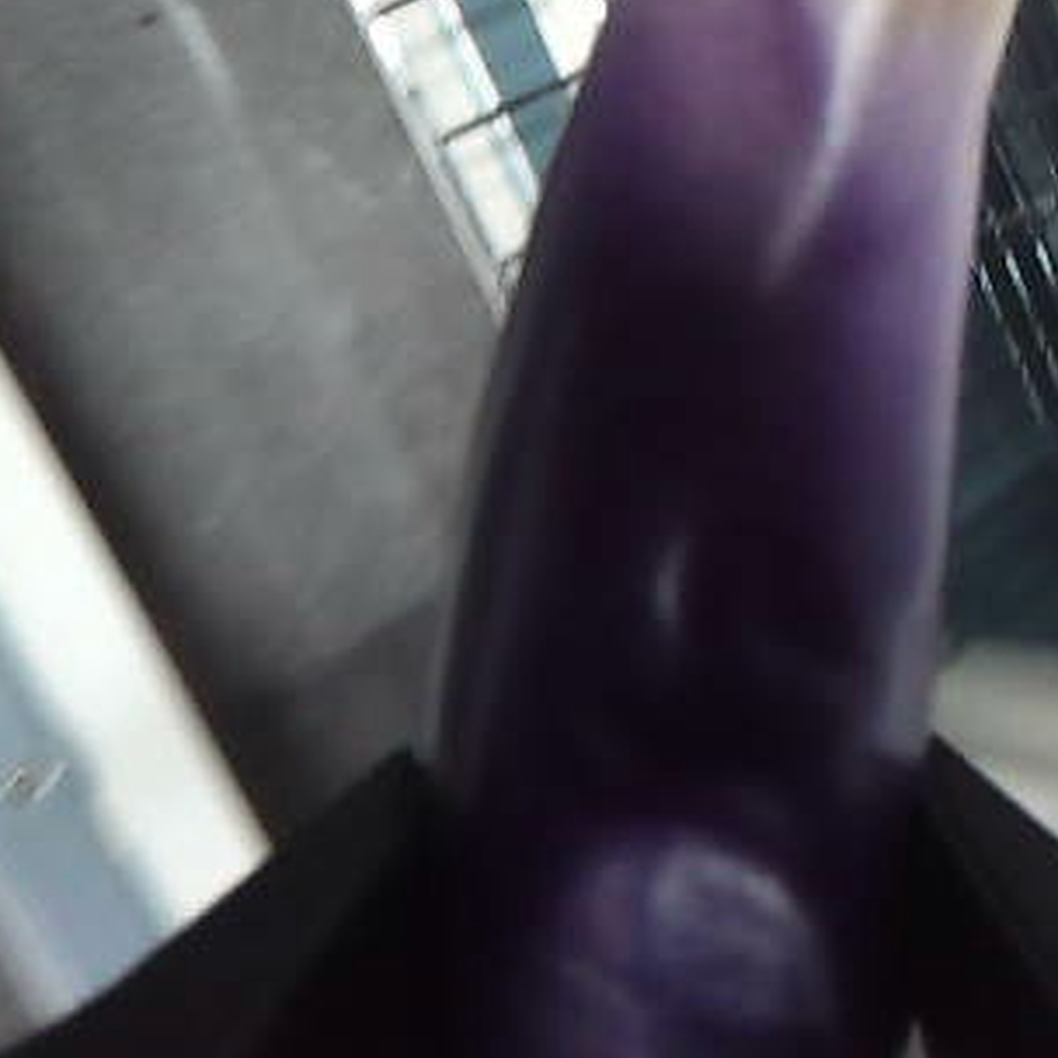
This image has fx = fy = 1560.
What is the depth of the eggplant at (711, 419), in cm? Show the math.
Real size ≈ 3.0 cm
Edges: (499, 395), (952, 447)
Apparent size = √((952 - 499)² + (447 - 395)²) = 456 px
Distance from the camera = focal length × real size / apparent size = 1560 × 3.0 / 456 = 10.3 cm
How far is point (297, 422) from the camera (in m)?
0.33
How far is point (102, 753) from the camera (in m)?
0.31
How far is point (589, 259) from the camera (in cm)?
9.8
